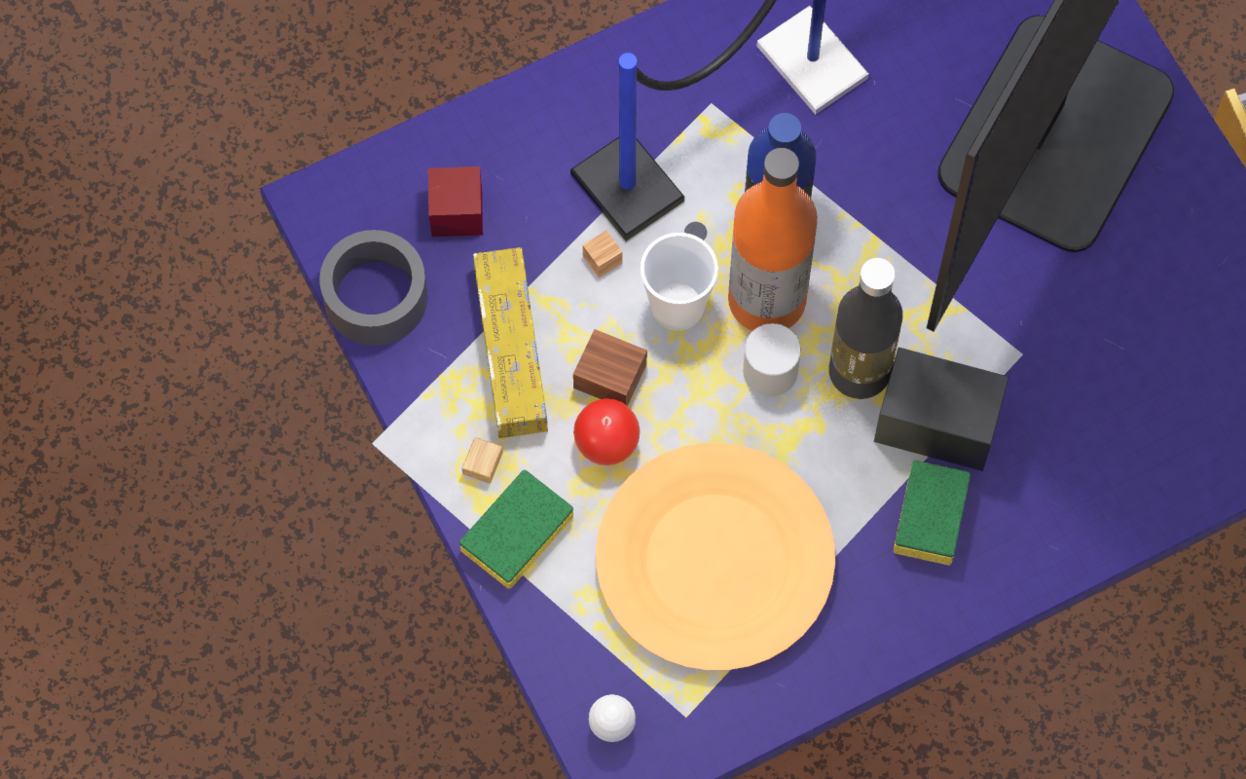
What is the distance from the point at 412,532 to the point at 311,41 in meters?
0.677

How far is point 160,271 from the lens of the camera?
3.941 metres

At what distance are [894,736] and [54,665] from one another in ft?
3.256

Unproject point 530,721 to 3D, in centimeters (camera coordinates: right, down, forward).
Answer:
(-10.9, 38.9, 373.0)

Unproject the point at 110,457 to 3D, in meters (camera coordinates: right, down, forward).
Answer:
(-0.621, 0.082, 3.851)

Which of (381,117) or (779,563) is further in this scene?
(381,117)

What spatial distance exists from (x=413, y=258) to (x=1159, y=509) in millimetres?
746

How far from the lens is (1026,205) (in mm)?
3098

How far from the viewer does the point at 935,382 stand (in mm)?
2962

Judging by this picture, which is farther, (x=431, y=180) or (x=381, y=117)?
(x=381, y=117)

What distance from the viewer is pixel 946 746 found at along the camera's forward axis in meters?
3.719

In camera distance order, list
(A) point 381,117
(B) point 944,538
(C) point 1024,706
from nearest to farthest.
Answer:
(B) point 944,538 < (C) point 1024,706 < (A) point 381,117

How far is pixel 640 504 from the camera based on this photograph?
9.788 feet

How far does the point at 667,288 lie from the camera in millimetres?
3072

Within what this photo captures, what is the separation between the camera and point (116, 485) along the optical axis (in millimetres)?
3838

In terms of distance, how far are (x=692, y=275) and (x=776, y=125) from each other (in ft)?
0.659

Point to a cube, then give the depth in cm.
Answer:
(455, 202), 305.5 cm

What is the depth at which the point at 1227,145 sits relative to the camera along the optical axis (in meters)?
3.133
